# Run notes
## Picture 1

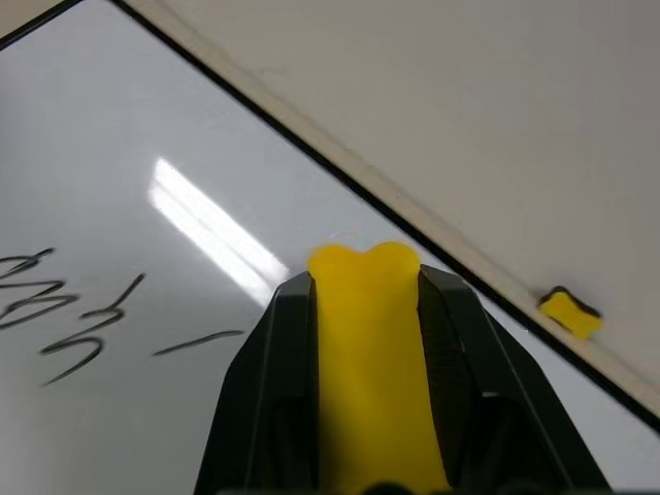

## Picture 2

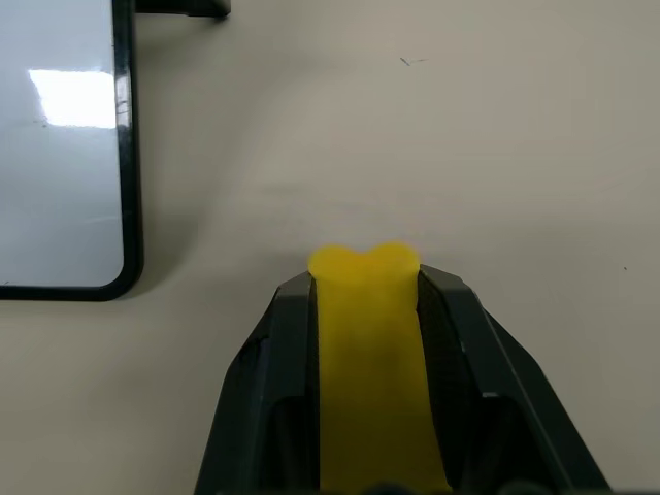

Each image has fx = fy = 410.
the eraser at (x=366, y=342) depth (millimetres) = 87
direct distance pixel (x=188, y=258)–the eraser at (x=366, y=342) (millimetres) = 49
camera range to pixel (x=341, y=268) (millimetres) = 95
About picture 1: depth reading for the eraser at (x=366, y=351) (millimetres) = 88
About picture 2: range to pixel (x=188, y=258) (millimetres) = 102
